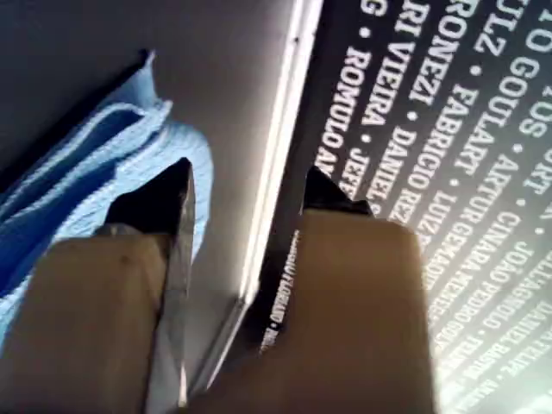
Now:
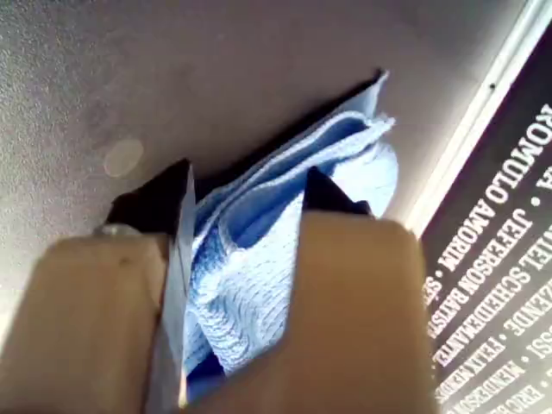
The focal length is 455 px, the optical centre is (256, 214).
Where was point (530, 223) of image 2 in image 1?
[367, 159]
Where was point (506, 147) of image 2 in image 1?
[328, 93]
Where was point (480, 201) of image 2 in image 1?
[320, 149]
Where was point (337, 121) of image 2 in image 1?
[102, 118]
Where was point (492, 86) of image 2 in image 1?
[296, 40]
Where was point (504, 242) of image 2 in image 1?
[351, 181]
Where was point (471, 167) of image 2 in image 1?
[304, 120]
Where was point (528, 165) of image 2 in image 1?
[350, 106]
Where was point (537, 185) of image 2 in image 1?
[363, 122]
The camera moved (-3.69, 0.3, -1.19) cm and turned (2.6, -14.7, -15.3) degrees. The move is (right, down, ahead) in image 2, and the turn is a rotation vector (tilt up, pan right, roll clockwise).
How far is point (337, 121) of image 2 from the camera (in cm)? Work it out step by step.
Same point in image 1: (102, 118)
Lens distortion: small
Corrected for the turn = (102, 118) rotated by (-2.6, 14.7, 15.3) degrees = (250, 123)
Shift in x = 250 - 337 = -87 px
Pixels from centre = 250 - 256 = -6 px
Depth = (focal length * move right - pixels from centre * move ahead) / shift = (455 * (-3.69) - (-6) * (-1.19)) / (-87) = (-1678.95 - 7.14) / (-87) = -1686.09 / (-87) = 19.4 cm
